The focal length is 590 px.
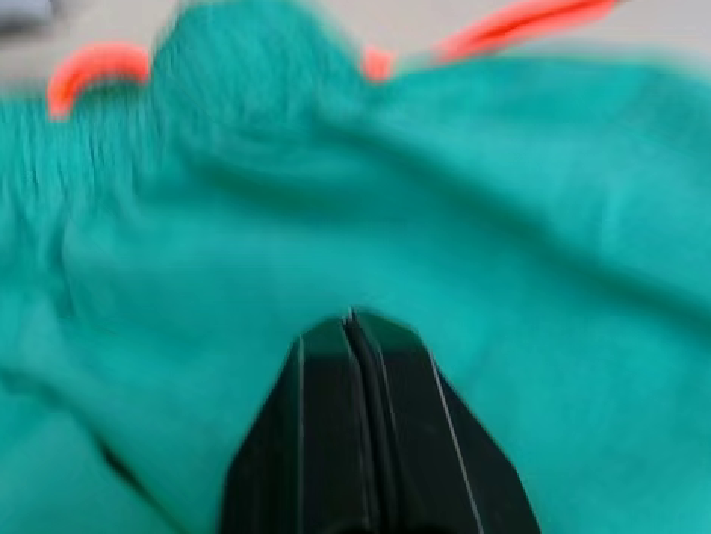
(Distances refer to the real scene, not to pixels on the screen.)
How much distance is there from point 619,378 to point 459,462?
0.043 meters

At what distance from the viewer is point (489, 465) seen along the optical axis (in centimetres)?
6.4

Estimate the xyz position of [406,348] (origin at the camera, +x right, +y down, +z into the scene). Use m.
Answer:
(0.006, 0.010, 0.074)

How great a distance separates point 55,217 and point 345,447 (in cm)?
8.8

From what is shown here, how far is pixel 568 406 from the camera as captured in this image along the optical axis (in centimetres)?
9.1

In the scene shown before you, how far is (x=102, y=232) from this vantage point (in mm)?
113

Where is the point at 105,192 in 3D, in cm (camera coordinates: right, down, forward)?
(-5.2, -1.6, 12.1)

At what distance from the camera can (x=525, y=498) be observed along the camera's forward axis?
0.202 feet

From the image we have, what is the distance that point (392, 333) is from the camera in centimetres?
8.0

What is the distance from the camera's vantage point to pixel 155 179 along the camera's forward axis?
0.399 feet

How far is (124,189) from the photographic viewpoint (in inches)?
4.77

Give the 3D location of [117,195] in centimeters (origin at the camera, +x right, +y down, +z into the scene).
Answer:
(-4.9, -1.5, 12.0)

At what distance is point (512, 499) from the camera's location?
0.199 ft

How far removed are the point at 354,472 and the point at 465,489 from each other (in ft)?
0.038

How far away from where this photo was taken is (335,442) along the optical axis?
0.060m
